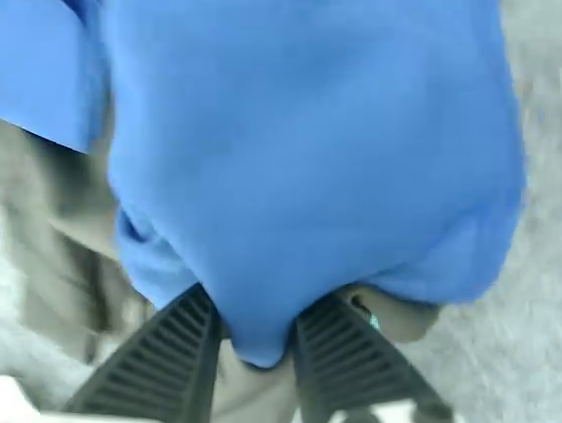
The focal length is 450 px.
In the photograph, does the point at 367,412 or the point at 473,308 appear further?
the point at 473,308

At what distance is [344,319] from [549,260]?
17.0 centimetres

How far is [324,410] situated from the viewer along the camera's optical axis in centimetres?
8.3

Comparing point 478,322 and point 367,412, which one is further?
point 478,322

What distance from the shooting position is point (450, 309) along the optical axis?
0.24 m

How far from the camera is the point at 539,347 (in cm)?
23.6

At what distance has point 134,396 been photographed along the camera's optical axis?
0.276ft

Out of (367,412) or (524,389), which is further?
(524,389)

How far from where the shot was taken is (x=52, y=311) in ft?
0.83

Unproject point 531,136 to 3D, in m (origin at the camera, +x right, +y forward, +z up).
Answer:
(0.123, 0.224, 0.037)

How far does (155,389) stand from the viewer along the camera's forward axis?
0.284 ft

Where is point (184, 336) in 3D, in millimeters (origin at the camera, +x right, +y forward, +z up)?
(-21, 101, -28)

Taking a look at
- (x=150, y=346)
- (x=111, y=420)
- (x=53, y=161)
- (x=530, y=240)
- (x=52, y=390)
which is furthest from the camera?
(x=52, y=390)

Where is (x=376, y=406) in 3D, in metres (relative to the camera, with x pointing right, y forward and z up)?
(0.017, 0.081, -0.034)

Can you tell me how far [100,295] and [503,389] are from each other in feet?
0.72

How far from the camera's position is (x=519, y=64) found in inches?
8.73

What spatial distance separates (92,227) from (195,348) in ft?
0.41

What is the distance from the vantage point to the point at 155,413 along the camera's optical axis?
0.267 ft

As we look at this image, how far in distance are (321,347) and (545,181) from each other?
181 mm

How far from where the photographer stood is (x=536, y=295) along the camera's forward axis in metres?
0.23

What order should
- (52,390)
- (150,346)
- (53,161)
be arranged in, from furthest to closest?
(52,390) > (53,161) > (150,346)

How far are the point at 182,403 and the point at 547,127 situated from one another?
217 mm

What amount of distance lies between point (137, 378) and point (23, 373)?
22.8 centimetres
